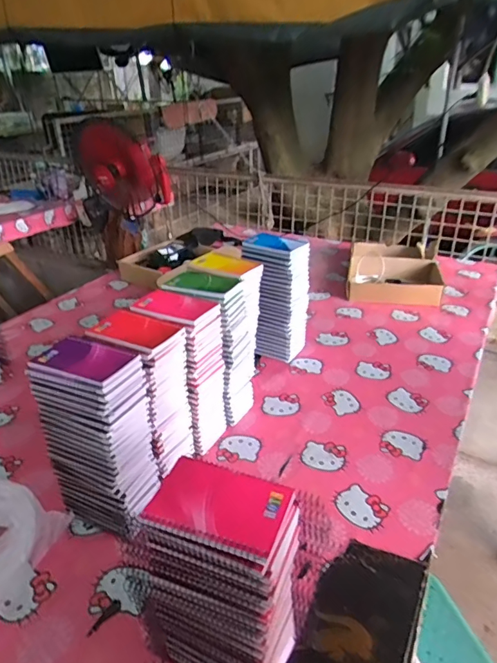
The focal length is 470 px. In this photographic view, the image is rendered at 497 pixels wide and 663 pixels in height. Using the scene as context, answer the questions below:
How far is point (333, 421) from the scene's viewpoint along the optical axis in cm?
97.5

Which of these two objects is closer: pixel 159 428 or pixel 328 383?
pixel 159 428

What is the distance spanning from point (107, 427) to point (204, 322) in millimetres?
243

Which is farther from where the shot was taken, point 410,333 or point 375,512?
point 410,333

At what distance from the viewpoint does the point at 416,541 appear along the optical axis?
731mm

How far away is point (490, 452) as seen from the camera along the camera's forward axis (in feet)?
7.266

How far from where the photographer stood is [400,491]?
0.819 metres

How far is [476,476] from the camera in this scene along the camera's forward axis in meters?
2.146

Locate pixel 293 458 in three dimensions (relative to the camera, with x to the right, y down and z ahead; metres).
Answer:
(0.086, 0.240, 0.886)

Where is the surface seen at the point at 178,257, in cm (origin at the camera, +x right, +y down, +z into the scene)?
(-25.3, -26.5, 169.0)

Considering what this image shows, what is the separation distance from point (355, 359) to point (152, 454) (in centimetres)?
63.7

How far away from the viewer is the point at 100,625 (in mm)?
617

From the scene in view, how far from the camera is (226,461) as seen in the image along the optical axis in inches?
34.95

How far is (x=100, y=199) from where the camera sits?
2.559m

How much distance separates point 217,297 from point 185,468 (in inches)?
15.57

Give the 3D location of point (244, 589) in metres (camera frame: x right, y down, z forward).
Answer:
(-0.004, 0.242, 0.442)

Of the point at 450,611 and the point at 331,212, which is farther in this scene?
the point at 331,212

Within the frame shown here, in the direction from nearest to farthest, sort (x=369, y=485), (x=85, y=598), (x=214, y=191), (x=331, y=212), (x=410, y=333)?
(x=85, y=598)
(x=369, y=485)
(x=410, y=333)
(x=331, y=212)
(x=214, y=191)

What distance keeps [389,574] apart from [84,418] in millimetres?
489

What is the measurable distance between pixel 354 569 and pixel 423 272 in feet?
4.598

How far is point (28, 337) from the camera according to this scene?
1.336 m

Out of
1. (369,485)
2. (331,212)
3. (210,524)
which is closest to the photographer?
(210,524)

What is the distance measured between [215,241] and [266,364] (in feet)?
3.144
